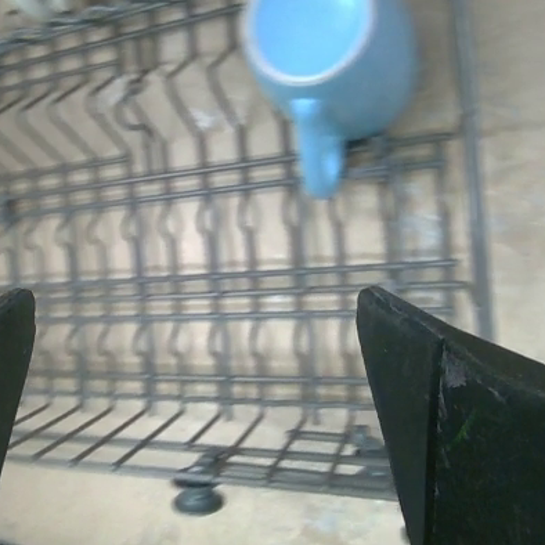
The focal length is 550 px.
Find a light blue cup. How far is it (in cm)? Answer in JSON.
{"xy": [329, 42], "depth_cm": 23.0}
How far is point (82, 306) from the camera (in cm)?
41.9
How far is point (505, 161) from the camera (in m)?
0.302
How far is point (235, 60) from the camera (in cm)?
36.0
